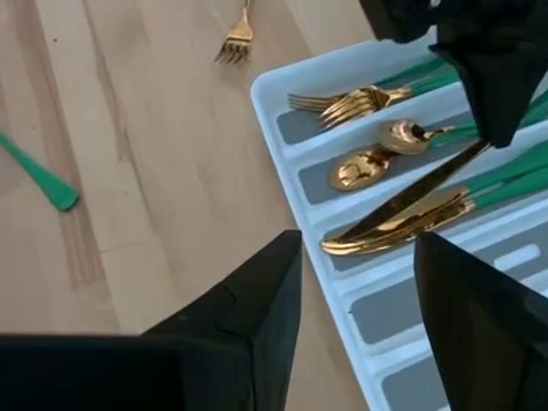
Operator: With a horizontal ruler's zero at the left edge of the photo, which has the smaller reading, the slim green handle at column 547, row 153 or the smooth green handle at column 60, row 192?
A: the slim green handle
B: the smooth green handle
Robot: B
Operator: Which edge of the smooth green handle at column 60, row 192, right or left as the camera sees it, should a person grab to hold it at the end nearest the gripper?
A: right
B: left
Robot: A
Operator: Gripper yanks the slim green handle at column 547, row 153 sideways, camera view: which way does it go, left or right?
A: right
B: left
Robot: B
